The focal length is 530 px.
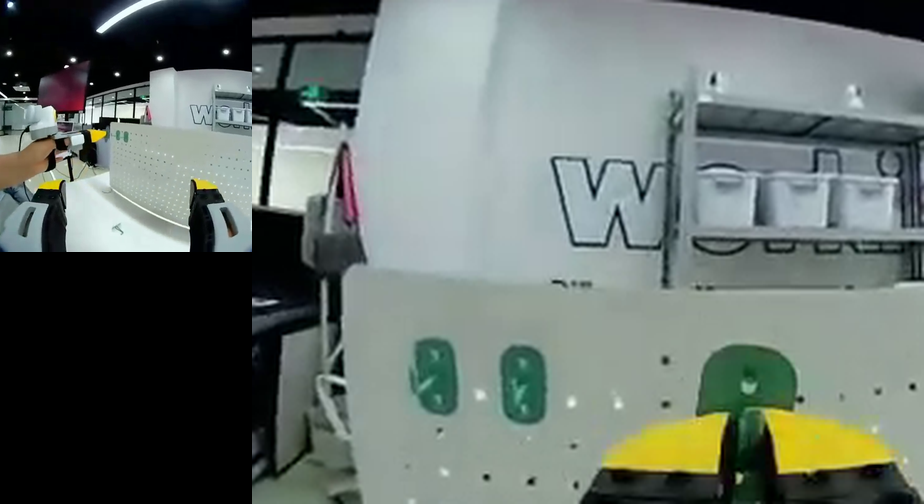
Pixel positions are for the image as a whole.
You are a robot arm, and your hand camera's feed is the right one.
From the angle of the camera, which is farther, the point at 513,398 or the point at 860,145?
the point at 860,145

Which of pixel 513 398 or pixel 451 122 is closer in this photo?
pixel 513 398

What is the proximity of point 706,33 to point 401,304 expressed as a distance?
2.838 m

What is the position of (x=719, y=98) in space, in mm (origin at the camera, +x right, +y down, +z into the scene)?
(544, -647, 2089)

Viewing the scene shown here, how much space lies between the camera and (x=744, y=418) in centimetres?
12.2

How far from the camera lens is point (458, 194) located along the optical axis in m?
2.475

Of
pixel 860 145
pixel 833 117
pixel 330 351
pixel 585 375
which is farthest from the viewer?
pixel 860 145

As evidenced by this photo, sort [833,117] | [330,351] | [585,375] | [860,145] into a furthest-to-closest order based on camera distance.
[860,145] → [330,351] → [833,117] → [585,375]

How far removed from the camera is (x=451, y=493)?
0.944ft

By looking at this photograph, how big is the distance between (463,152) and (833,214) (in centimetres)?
176.4

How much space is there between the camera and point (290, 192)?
3.240 m

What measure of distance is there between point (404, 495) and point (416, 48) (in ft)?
8.519

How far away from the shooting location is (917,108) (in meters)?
2.679

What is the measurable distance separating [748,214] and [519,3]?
176.6 cm

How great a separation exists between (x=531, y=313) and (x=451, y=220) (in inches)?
89.97

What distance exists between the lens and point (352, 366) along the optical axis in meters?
0.289

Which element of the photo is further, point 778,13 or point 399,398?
point 778,13

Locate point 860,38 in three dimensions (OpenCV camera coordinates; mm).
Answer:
(1639, -1303, 2701)

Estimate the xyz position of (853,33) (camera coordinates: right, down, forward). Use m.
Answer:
(1.589, -1.332, 2.703)

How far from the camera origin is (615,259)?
8.899 ft

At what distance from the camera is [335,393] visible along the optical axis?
1930mm

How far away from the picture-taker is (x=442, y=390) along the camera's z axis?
0.287 m

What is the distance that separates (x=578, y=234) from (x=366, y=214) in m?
1.099
